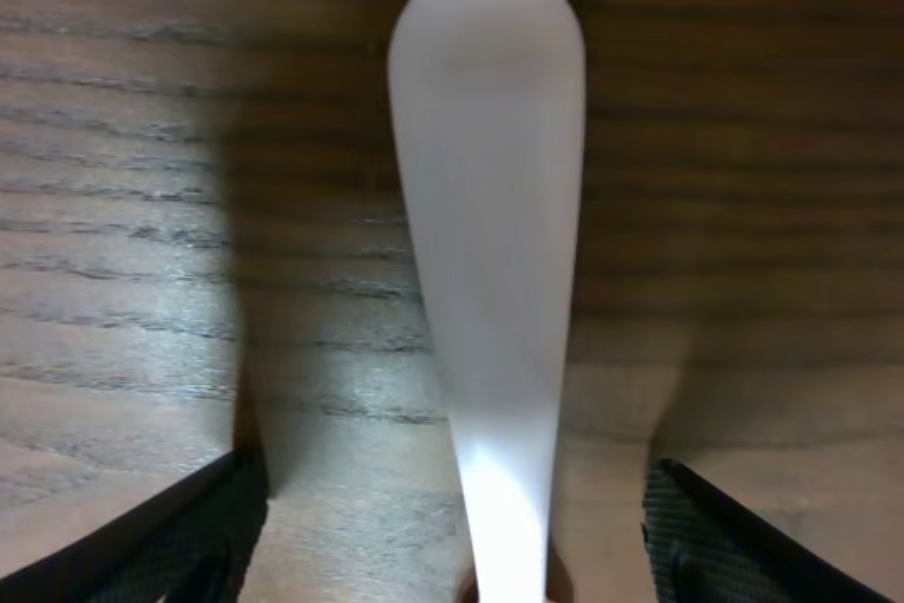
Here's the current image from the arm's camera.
L/R offset to the white plastic utensil from the tips (mm)?
I'd say 4mm to the right.
Camera frame question: should the TCP go up or down to point at the white plastic utensil?
Move up in the image.
